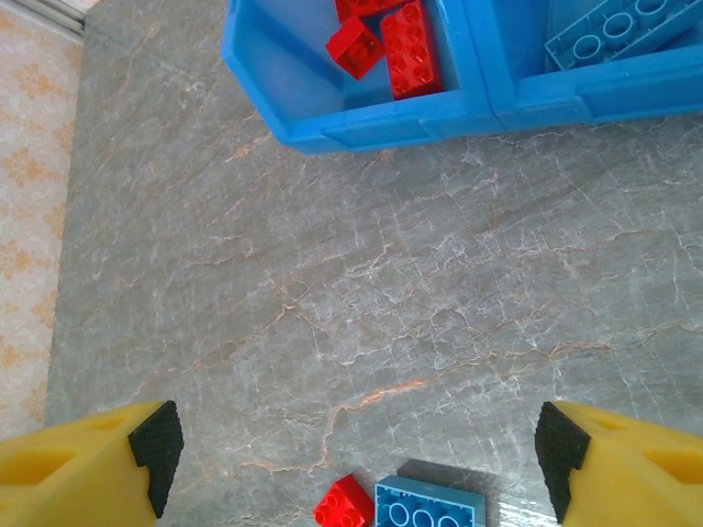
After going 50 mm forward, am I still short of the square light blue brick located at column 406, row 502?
yes
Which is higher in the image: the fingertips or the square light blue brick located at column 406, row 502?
the fingertips
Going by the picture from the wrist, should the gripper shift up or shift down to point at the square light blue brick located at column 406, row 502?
down
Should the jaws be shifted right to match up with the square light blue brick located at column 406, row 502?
yes
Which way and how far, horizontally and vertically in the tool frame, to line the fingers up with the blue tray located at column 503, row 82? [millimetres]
71 to the right, then 59 up
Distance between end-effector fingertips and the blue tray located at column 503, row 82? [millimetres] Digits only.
181
